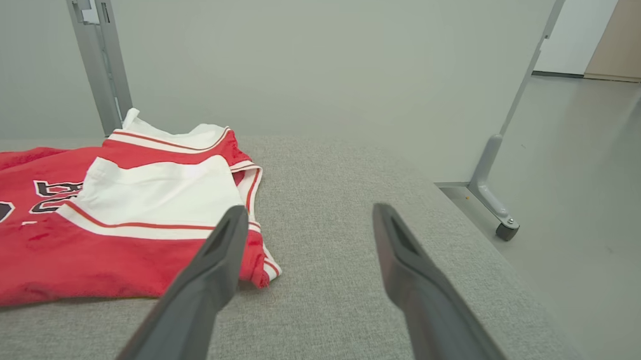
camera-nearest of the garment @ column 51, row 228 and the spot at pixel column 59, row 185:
The garment @ column 51, row 228
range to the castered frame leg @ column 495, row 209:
93.8 cm
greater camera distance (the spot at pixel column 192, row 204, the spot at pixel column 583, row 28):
The spot at pixel column 583, row 28
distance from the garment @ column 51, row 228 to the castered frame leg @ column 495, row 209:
101.3 cm
